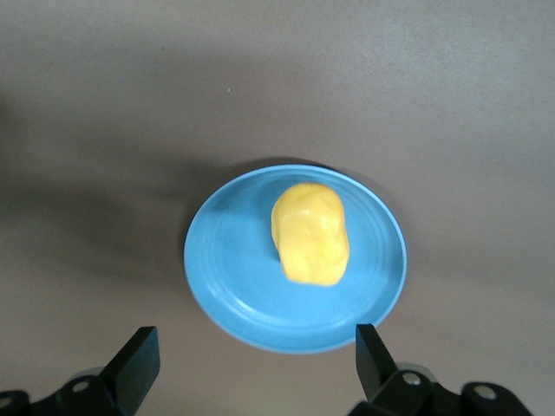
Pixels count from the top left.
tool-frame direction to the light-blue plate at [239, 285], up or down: Down
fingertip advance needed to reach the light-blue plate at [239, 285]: 6.4 inches
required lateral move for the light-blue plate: Left
